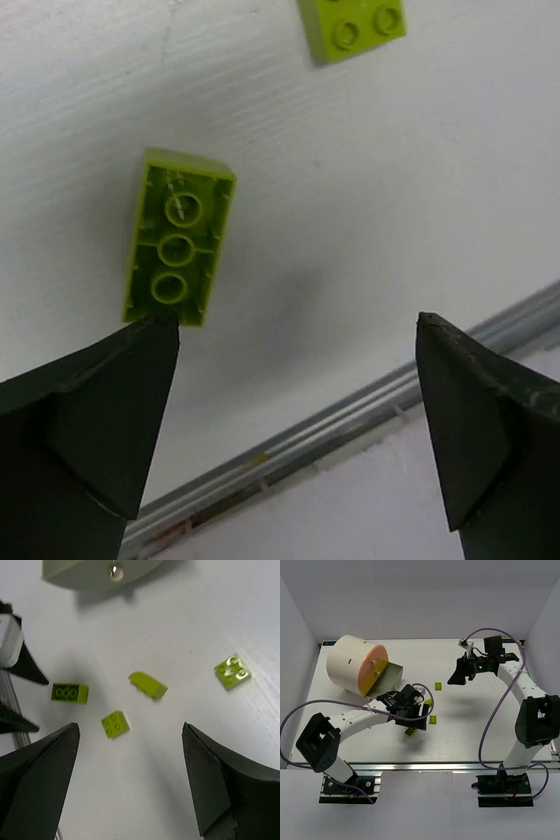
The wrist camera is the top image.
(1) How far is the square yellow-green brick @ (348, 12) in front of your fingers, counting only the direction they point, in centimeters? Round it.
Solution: Around 9 centimeters to go.
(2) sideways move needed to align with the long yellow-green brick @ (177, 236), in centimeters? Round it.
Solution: 4 centimeters to the left, more or less.
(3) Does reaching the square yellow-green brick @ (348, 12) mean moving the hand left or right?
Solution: Right!
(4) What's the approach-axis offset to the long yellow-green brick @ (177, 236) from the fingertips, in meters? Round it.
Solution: 0.04 meters along the approach axis.
